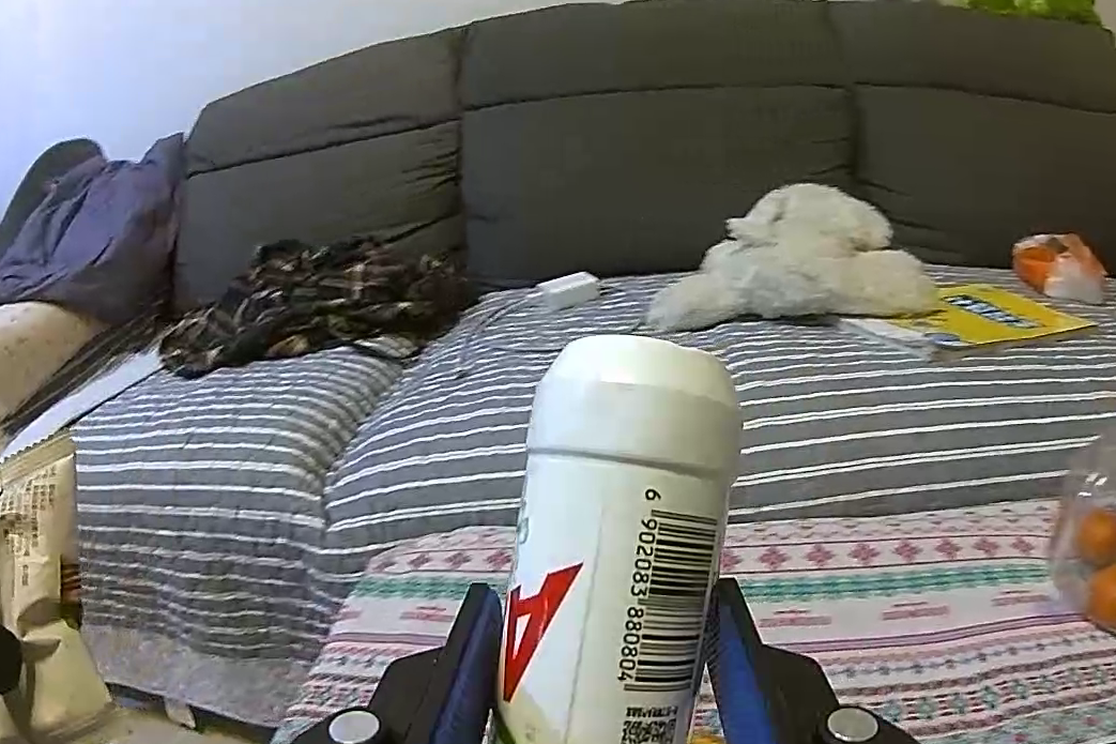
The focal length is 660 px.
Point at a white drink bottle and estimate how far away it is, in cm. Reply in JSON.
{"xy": [617, 590], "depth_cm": 9.4}
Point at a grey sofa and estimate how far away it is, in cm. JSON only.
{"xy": [672, 128], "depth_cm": 84.5}
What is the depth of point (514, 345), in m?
0.660
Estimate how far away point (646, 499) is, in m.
0.095
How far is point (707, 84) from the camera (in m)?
0.843
